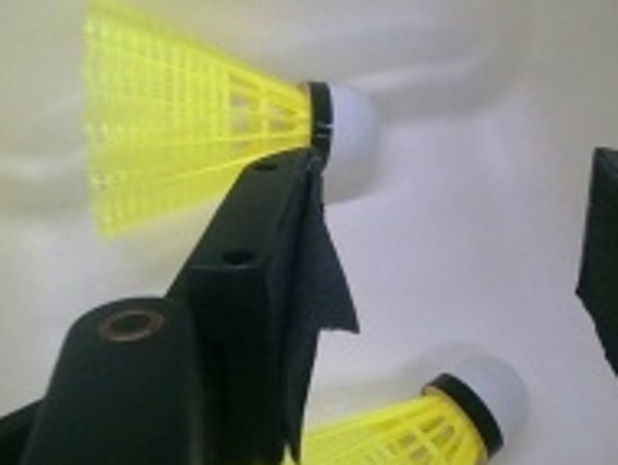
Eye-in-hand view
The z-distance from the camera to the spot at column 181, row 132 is 18.7 centimetres.
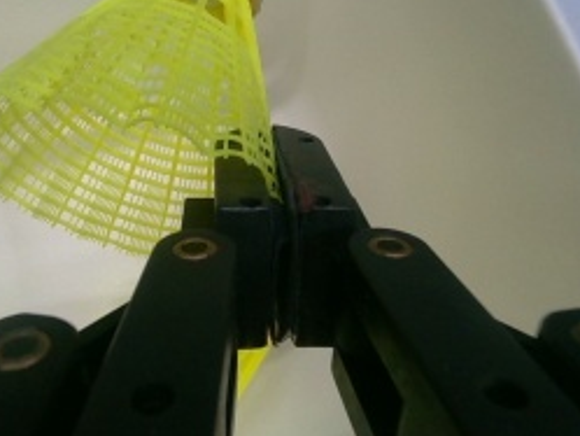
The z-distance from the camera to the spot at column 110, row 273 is 21.6 centimetres.
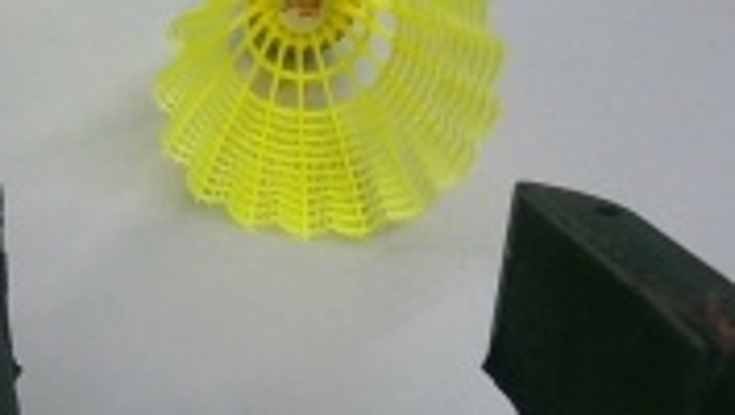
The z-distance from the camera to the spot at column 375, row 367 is 17.2 centimetres.
